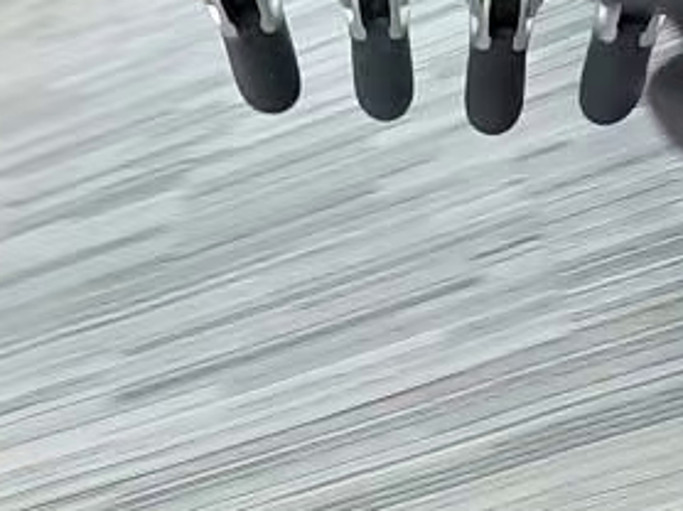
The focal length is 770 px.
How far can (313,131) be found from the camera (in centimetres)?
87.2

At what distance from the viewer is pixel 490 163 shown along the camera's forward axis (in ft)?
2.436

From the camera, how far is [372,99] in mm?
193

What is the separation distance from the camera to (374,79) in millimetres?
185
